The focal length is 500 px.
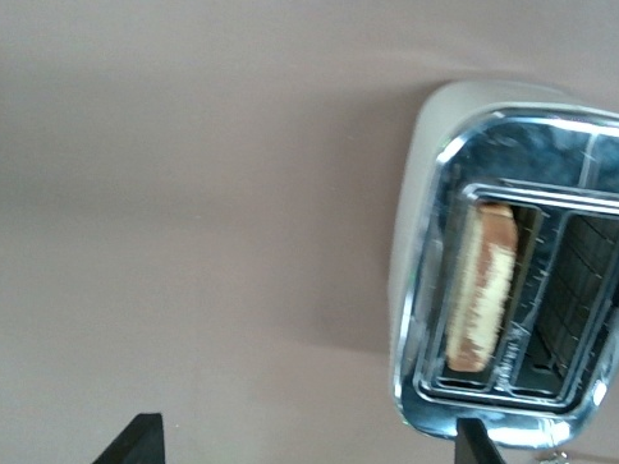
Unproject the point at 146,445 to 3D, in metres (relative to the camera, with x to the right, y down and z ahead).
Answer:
(-0.045, 0.059, 0.138)

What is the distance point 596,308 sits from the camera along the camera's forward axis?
0.31 m

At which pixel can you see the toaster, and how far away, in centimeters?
(536, 271), 30.0 centimeters

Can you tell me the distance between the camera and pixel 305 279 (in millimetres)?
524

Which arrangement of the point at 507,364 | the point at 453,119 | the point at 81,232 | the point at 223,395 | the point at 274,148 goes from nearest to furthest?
1. the point at 453,119
2. the point at 507,364
3. the point at 274,148
4. the point at 81,232
5. the point at 223,395

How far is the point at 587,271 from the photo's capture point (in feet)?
1.06

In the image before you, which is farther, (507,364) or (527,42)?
(527,42)

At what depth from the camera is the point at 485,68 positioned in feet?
1.39

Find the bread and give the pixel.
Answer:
[485,285]

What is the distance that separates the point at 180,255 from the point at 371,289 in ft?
0.67

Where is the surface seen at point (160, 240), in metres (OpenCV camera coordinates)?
(-0.154, 0.010, 0.528)

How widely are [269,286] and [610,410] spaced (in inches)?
16.47

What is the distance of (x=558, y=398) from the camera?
0.34m

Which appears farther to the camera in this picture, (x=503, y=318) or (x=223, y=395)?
(x=223, y=395)

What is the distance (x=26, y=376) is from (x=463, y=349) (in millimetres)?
551

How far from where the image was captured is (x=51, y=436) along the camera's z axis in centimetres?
65.6

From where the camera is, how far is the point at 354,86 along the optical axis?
1.458 ft

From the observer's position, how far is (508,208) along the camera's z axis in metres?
0.29

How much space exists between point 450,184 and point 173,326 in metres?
0.39
